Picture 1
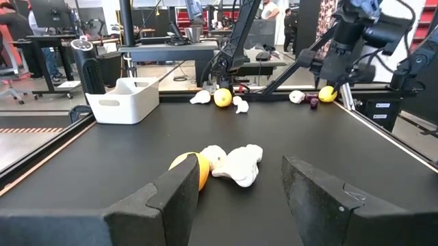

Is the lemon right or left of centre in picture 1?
right
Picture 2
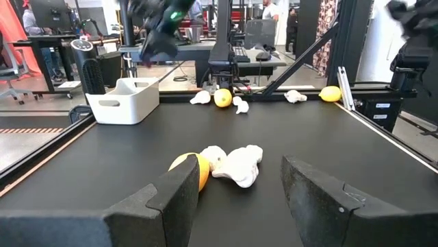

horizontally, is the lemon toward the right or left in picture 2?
right
